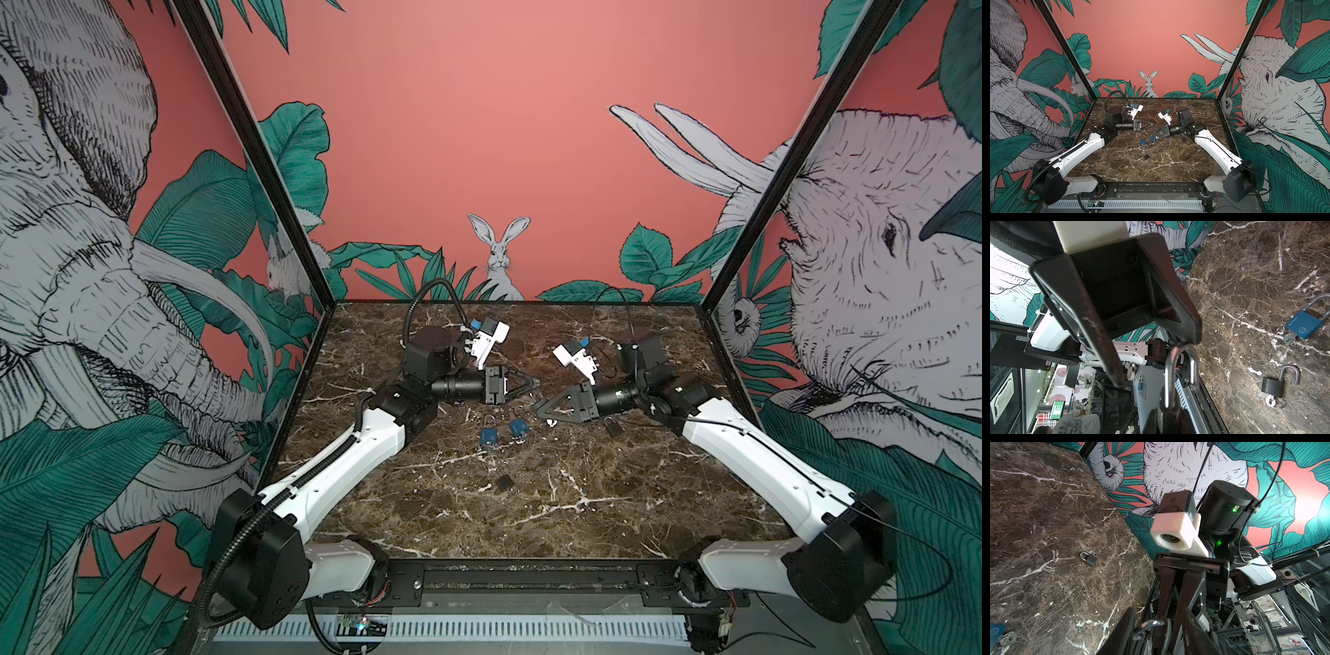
Q: Is it the case that the small black padlock at (1168, 425) is closer to the camera than the spot at (1012, 273)?
A: yep
Q: Work out how far the spot at (1239, 427) is from the camera's viewpoint. Report lengths in cm. Leave out the unit.
A: 29.4
Q: Measure how far the small black padlock at (1168, 425) and the spot at (1024, 295) are from each other. Report lengths in cm. Leave out the unit.
A: 77.3
Q: Looking at this photo, what's the depth of the spot at (1239, 405)? Report lengths in cm. Leave out the unit.
A: 30.5
Q: Which is closest to the camera between the spot at (1012, 226) and the spot at (1315, 354)?
A: spot at (1012, 226)
Q: Depth of the spot at (1024, 295) from the viewer? Report lengths in cm. Leave out the unit.
A: 59.6
Q: The spot at (1236, 426) — depth? Report lengths in cm. Leave out the unit.
A: 29.9
